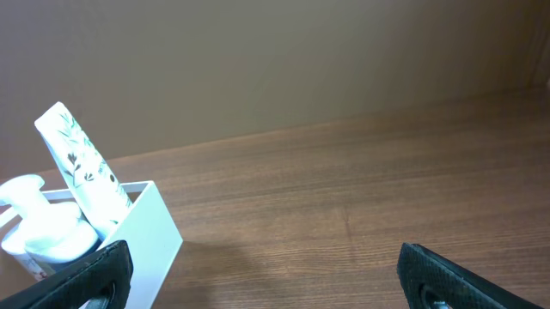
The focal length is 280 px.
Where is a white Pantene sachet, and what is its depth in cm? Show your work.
Position in the image: (96, 189)
Opposite edges: (45, 112), (118, 223)
Apparent size = √((118 − 45)² + (223 − 112)²) = 133 px
Real size ≈ 12.3 cm
Distance = focal length × real size ÷ apparent size = 280 × 12.3 ÷ 133 = 25.9 cm
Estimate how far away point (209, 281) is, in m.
0.315
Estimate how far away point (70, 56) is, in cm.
54.9
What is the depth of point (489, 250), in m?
0.282
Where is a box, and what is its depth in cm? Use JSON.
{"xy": [148, 230], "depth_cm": 31.1}
